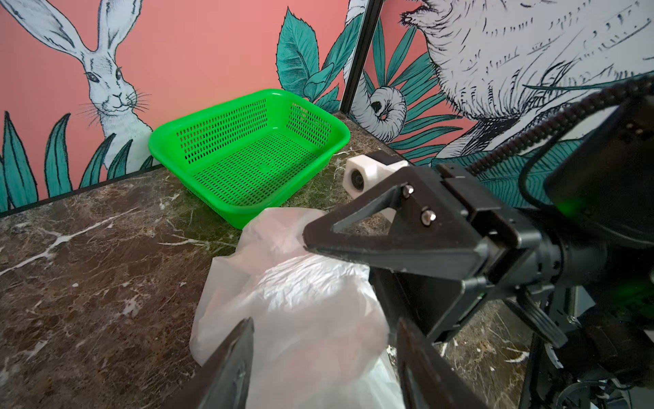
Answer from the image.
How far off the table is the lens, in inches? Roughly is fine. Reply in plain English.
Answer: It's 15 inches up.
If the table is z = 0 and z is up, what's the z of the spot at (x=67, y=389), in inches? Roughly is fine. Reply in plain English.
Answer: Its height is 0 inches.
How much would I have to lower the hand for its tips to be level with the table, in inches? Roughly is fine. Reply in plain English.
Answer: I'd estimate 11 inches.
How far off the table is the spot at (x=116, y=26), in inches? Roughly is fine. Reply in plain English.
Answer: Its height is 9 inches.
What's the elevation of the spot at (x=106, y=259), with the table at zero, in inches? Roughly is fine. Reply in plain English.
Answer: It's 0 inches up.
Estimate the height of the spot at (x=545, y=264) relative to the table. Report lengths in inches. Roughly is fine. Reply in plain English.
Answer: Its height is 11 inches.
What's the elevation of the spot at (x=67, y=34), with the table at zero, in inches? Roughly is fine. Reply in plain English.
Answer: It's 9 inches up.
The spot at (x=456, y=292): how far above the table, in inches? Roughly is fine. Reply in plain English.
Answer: It's 11 inches up.
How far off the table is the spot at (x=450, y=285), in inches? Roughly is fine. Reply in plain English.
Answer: It's 11 inches up.
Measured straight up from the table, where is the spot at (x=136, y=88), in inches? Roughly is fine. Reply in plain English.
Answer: It's 5 inches up.
